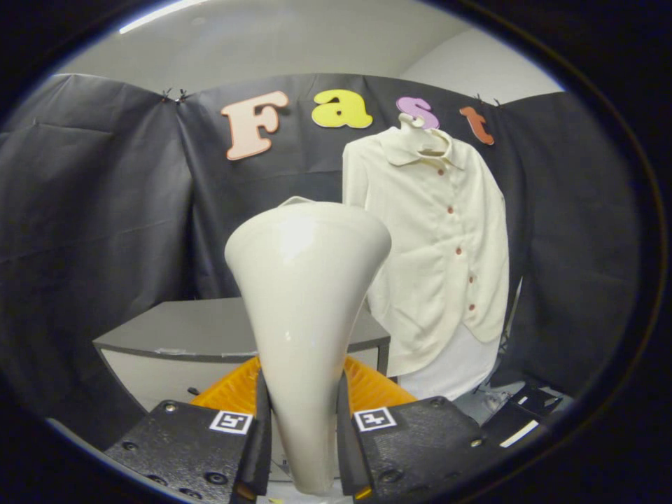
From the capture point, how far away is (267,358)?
0.097m

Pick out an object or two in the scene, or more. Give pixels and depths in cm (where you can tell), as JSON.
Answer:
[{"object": "steamer", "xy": [306, 308], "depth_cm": 9.9}, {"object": "hanger", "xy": [416, 133]}, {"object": "shirt", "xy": [433, 245], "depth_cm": 43.9}, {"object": "bench", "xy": [181, 329], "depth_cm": 31.8}]

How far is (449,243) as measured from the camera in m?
0.444

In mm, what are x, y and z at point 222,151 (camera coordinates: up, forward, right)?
(410, 655, -380)

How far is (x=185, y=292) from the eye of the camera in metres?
0.610

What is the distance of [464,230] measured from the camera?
45.3 centimetres

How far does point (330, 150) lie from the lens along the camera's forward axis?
2.368ft

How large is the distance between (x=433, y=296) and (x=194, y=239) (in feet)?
2.311

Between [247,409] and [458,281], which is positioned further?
[458,281]

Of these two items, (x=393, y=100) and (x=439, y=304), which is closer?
(x=439, y=304)

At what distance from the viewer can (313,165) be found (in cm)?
72.0

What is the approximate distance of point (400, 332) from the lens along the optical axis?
0.429 m

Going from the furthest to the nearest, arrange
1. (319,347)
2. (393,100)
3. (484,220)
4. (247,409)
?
(393,100), (484,220), (319,347), (247,409)

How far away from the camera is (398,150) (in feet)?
1.420

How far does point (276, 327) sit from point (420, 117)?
2.008ft

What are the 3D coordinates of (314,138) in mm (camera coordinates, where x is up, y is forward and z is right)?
(453, 708, -61)

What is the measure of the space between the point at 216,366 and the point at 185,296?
0.483 meters

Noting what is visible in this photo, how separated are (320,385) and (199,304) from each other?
1.649 ft
